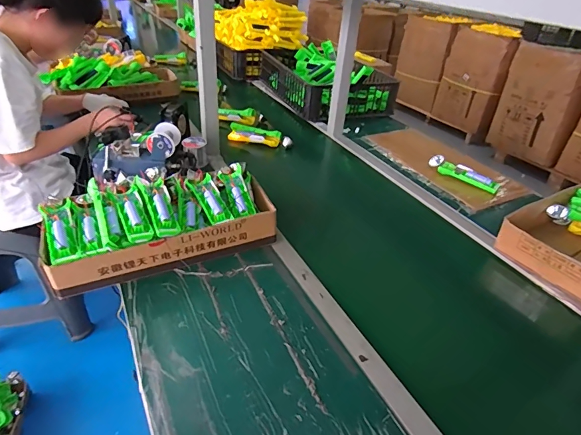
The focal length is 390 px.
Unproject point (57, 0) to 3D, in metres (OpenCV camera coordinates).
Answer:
(-0.607, -0.565, 1.019)

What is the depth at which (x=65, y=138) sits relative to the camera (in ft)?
3.626

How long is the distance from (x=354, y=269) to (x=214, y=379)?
1189mm

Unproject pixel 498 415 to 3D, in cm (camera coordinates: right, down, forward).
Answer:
(60.0, 57.2, 113.0)

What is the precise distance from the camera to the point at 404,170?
1.167 metres

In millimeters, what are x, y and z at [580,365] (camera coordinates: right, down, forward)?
(754, 387, 1020)

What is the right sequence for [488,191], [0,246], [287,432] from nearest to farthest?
1. [287,432]
2. [488,191]
3. [0,246]

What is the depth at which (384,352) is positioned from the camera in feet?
4.923

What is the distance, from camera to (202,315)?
666 mm

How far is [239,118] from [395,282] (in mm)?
877

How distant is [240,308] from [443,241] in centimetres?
102.8

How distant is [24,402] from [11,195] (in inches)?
26.69

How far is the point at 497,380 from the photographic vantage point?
1.202 metres

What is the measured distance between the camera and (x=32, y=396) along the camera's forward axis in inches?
51.79

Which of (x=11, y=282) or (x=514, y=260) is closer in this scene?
(x=514, y=260)

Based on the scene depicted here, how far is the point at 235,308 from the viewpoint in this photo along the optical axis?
68.7 cm

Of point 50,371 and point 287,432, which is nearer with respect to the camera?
point 287,432

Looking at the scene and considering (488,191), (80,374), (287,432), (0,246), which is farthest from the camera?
(80,374)

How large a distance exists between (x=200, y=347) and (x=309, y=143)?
1076 mm

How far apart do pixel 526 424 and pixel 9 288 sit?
6.493 feet

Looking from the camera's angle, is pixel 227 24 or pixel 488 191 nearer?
pixel 488 191

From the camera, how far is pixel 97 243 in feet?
2.210

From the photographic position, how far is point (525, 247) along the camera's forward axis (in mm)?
795
